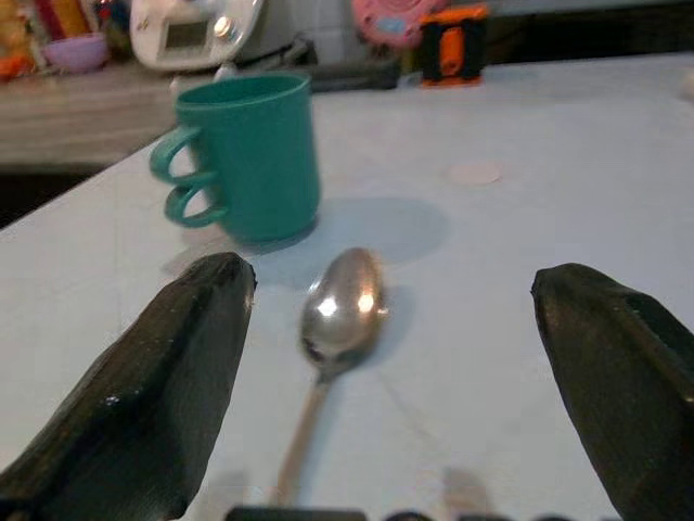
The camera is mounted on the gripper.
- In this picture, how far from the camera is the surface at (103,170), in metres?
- It's roughly 0.454 metres from the lens.
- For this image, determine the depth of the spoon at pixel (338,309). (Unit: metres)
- Somewhere near 0.206 metres.
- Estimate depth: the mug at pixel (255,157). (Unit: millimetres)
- The mug at pixel (255,157) sits about 244 millimetres away.
